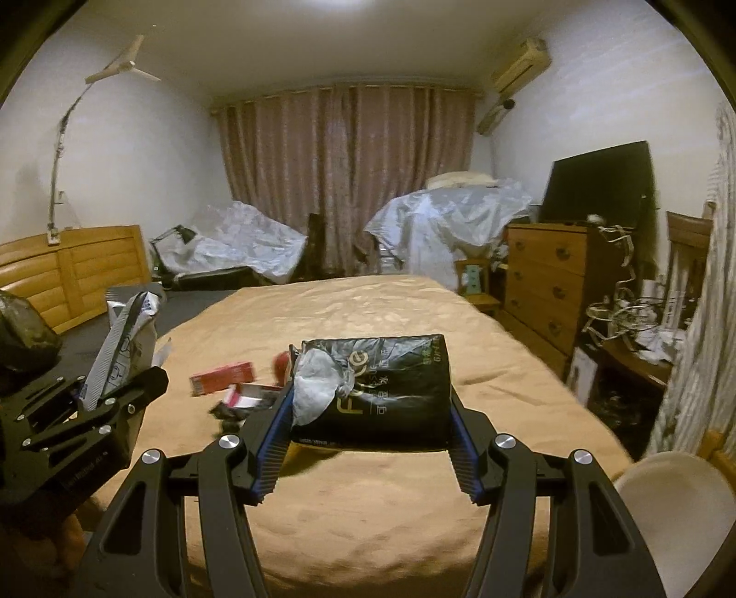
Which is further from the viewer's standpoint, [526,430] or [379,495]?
[526,430]

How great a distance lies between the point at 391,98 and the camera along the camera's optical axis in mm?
2229

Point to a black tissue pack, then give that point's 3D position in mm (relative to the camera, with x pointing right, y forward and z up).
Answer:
[387, 391], at (7, 96, -28)

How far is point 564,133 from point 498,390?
1919mm

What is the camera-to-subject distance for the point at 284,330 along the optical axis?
81.1 centimetres

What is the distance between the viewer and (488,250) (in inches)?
75.46

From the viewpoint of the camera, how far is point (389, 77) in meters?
2.149

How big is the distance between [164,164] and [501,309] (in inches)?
112.72

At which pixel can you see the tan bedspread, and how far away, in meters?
[368, 313], 0.921 meters

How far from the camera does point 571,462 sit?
0.191 feet

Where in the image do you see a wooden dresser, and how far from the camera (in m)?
(545, 285), 1.250 m

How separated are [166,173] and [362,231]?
1.895 meters

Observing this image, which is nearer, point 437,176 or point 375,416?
point 375,416

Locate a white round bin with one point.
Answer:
[676,511]

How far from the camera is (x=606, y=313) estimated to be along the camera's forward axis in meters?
0.807

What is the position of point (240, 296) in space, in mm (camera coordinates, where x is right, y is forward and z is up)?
(-633, 1303, 77)

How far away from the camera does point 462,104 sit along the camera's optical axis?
7.462ft

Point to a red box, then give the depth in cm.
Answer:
(223,377), 47.1 cm

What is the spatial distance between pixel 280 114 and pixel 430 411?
3.097 meters

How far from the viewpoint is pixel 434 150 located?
2422mm

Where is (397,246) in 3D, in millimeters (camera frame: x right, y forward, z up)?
(237, 2215, 525)

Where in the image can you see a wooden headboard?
(69,272)

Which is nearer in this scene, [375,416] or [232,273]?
[375,416]
